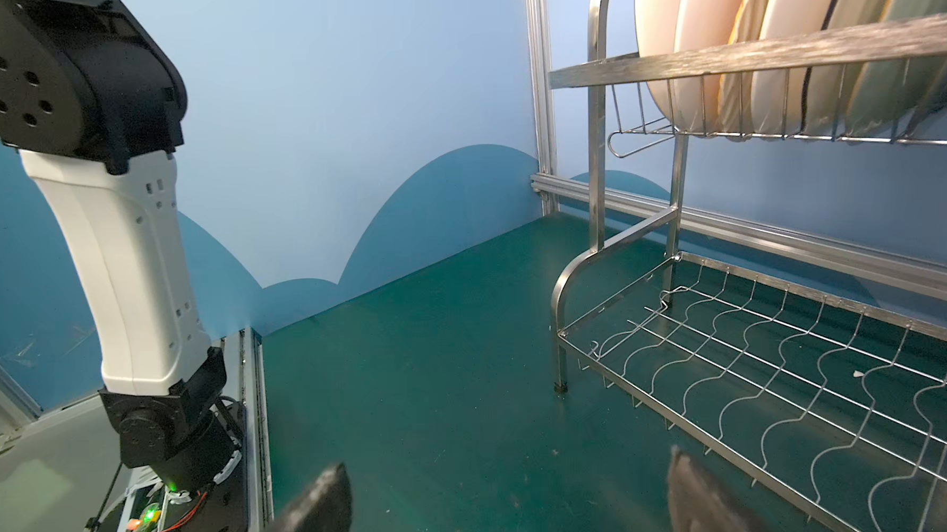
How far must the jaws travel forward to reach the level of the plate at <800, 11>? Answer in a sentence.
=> In the gripper's forward direction, the gap from the tips to the plate at <800, 11> measures 5.7 inches.
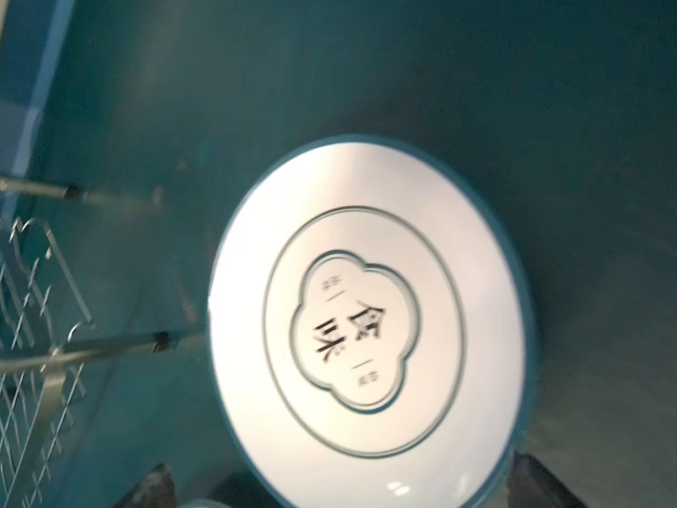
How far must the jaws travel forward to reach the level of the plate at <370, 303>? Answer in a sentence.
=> In the gripper's forward direction, the gap from the tips to the plate at <370, 303> measures 4.5 inches.
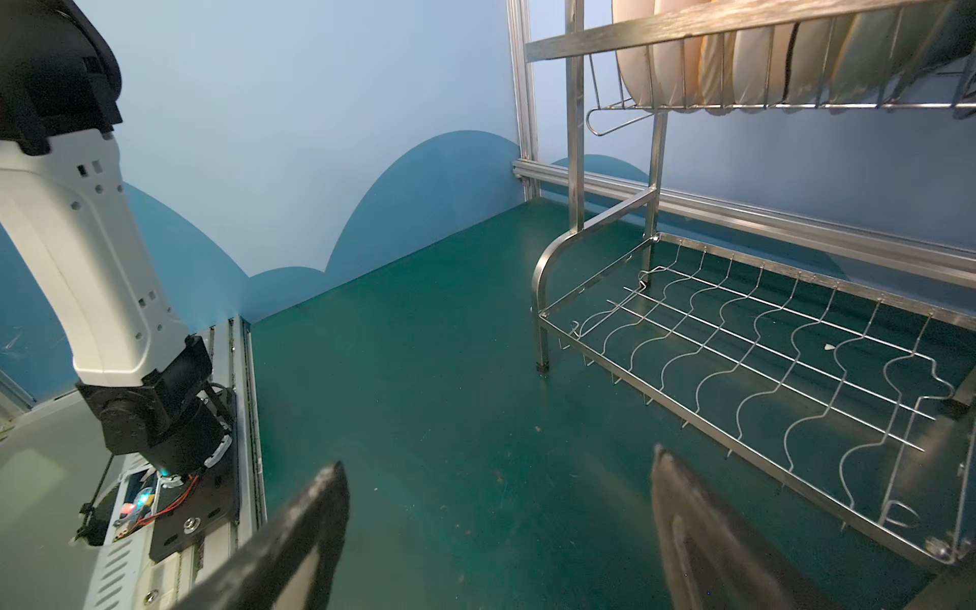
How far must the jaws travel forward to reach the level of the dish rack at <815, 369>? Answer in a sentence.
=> In the gripper's forward direction, the gap from the tips to the dish rack at <815, 369> measures 8.8 inches.
